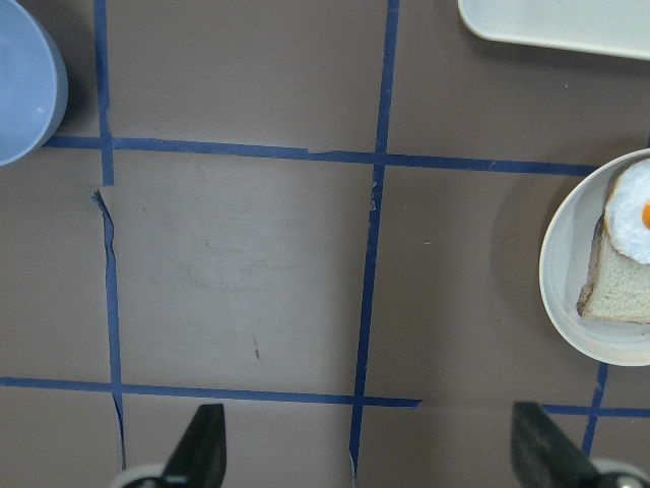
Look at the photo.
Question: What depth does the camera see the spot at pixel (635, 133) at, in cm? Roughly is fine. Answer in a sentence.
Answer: The distance from the camera to the spot at pixel (635, 133) is 41 centimeters.

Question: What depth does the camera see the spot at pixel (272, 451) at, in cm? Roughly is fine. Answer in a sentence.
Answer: The distance from the camera to the spot at pixel (272, 451) is 49 centimeters.

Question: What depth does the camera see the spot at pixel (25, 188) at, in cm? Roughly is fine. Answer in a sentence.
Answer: The distance from the camera to the spot at pixel (25, 188) is 42 centimeters.

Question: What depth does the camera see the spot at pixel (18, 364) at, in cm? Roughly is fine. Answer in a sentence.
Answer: The distance from the camera to the spot at pixel (18, 364) is 46 centimeters.

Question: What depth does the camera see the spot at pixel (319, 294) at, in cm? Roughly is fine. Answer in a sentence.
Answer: The distance from the camera to the spot at pixel (319, 294) is 45 centimeters.

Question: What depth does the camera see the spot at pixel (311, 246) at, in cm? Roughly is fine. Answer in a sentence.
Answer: The distance from the camera to the spot at pixel (311, 246) is 44 centimeters.

